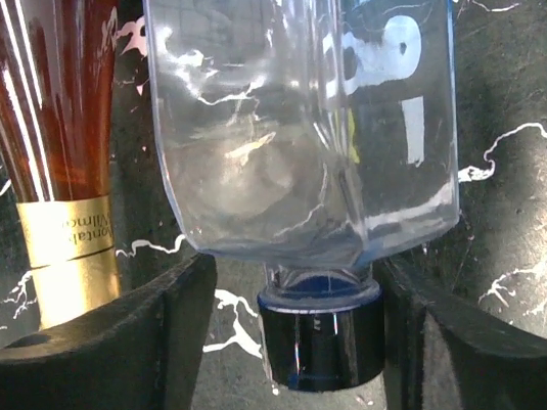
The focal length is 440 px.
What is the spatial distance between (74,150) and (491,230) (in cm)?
14.3

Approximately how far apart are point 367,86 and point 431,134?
0.083 ft

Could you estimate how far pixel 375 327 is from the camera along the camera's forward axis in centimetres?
11.3

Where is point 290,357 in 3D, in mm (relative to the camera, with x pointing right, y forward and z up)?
(5, 110, -38)

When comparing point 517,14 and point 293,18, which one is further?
point 517,14

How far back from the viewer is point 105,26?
0.524ft

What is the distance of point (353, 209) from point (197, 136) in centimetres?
4.1

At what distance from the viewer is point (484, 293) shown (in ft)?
0.47

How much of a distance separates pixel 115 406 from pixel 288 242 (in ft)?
0.15

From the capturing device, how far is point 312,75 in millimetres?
94

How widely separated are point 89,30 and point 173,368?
0.12 meters

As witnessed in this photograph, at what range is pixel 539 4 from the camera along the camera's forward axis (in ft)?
0.42

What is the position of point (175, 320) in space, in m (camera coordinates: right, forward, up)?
(-0.022, 0.105, -0.027)

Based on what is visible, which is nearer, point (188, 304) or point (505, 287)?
point (188, 304)

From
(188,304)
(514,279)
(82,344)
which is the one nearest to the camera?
(82,344)

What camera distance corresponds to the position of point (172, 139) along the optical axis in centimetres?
11.2

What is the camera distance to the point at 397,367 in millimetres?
106

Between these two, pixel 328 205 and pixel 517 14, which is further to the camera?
pixel 517 14

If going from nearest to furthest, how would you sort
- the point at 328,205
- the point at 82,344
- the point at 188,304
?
1. the point at 82,344
2. the point at 328,205
3. the point at 188,304

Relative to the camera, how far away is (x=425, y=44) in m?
0.11

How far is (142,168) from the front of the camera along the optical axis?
199 millimetres

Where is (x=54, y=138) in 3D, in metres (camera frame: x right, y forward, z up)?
(-0.072, 0.155, 0.022)

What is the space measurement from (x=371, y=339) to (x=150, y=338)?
54 mm
